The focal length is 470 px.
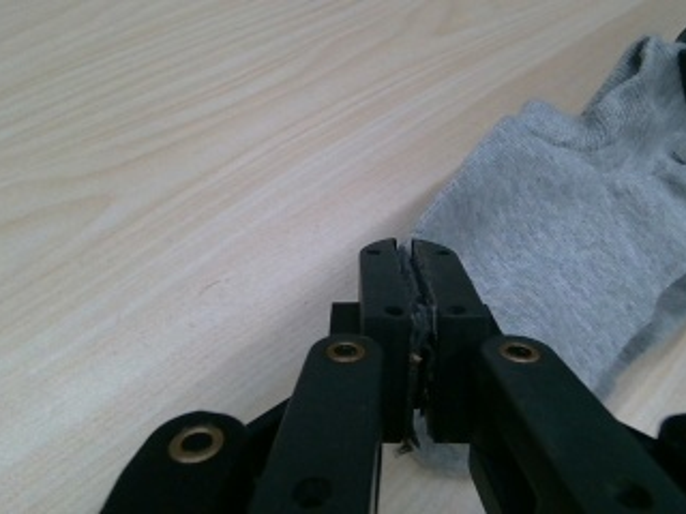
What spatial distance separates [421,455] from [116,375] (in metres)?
0.102

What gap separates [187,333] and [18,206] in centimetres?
8.9

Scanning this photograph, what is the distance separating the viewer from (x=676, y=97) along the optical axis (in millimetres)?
159

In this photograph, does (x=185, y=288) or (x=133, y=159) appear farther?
(x=133, y=159)

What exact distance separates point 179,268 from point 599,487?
160 mm

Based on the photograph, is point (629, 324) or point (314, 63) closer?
point (629, 324)

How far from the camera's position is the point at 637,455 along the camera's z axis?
49 millimetres

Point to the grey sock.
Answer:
(597, 202)

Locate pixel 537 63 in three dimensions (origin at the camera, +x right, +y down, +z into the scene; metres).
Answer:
(0.114, -0.114, 0.266)

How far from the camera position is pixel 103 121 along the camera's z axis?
21.4 cm

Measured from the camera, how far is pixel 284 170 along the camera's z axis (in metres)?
0.208

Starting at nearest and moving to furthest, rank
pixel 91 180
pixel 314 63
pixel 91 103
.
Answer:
pixel 91 180, pixel 91 103, pixel 314 63

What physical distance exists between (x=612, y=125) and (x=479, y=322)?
12.7 cm

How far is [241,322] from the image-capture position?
16.9cm

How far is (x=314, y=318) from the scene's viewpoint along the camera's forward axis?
0.564 ft

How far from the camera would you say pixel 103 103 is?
0.220m

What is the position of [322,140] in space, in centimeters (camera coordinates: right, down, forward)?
(-0.9, -5.5, 21.9)

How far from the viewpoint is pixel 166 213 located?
0.627 feet
